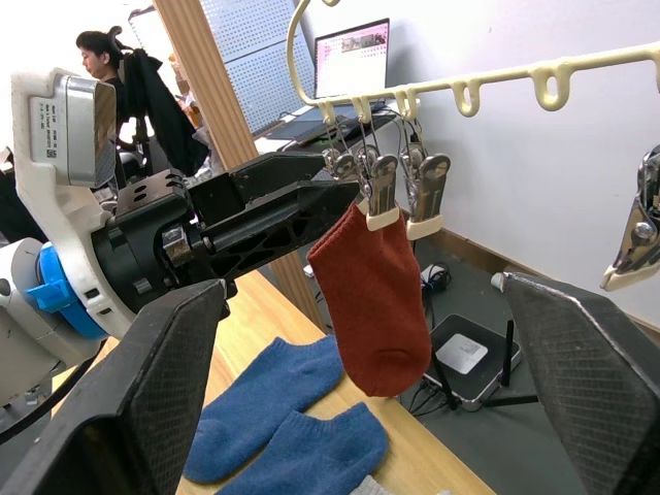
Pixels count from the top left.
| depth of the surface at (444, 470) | 12.3 inches |
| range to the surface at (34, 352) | 6.6 inches |
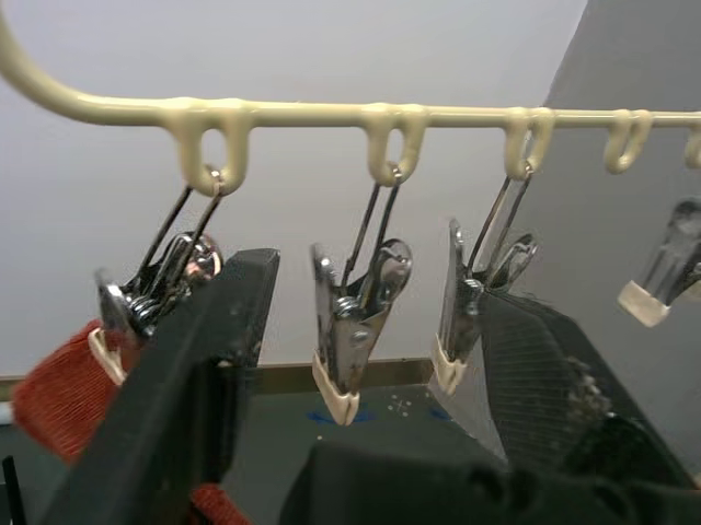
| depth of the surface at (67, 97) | 3.9 inches |
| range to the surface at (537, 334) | 3.1 inches |
